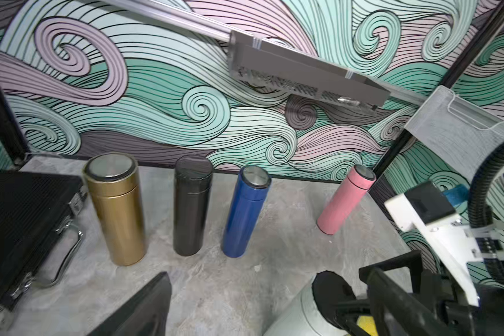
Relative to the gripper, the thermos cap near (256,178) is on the left.
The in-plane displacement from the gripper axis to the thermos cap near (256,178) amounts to 0.023 m left and 0.093 m down.
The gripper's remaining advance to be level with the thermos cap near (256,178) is 0.246 m.
